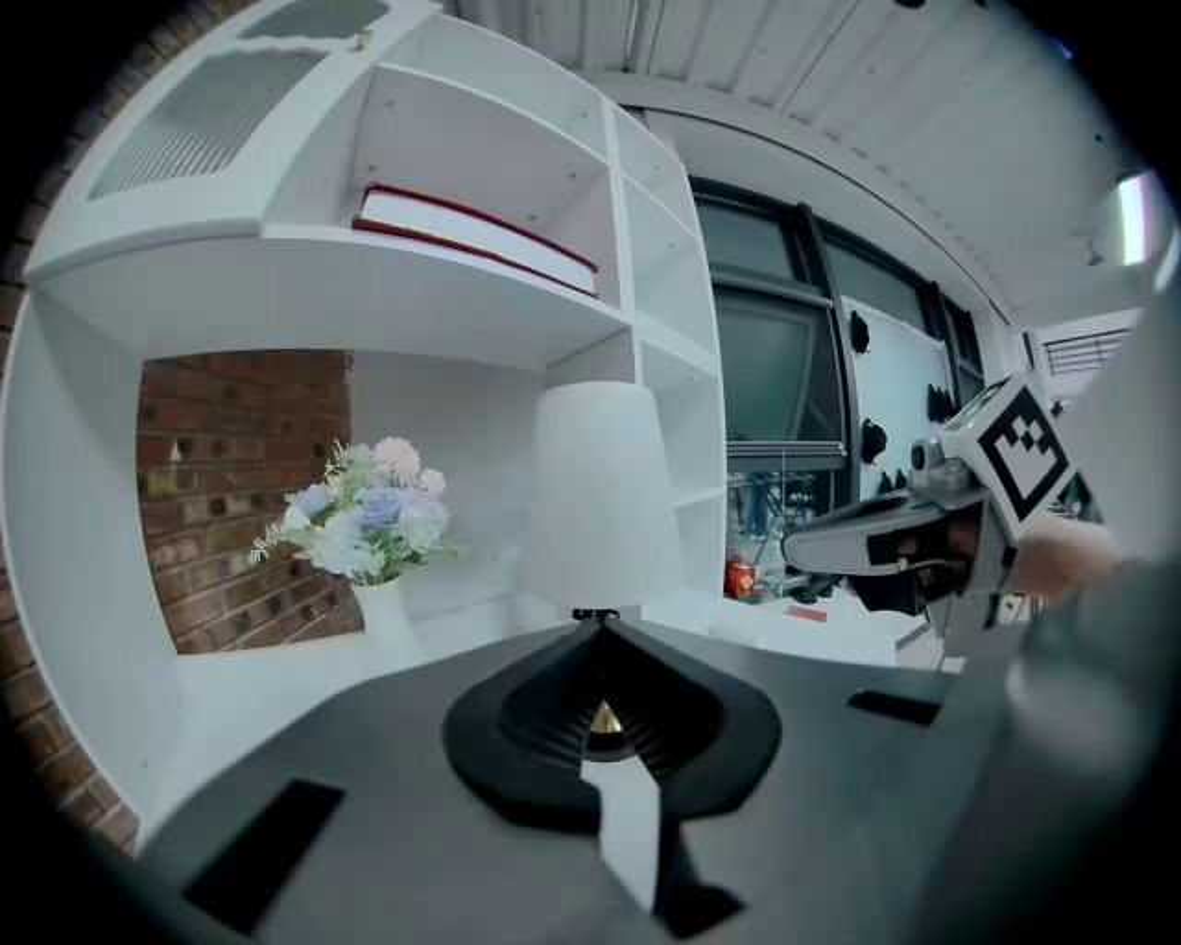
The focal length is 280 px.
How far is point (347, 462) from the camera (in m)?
0.22
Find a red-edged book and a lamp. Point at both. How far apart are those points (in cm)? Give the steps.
Red-edged book: pixel (482, 231), depth ≈ 20.5 cm
Lamp: pixel (600, 501), depth ≈ 19.9 cm
Difference in the image plane ≈ 27.5 cm
Depth difference = 20.5 − 19.9 = 0.6 cm
Total distance = √(difference in the image plane² + depth difference²) = √(27.5² + 0.6²) = 27.5 cm
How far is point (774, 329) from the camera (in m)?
1.19
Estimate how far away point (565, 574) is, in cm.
19.8
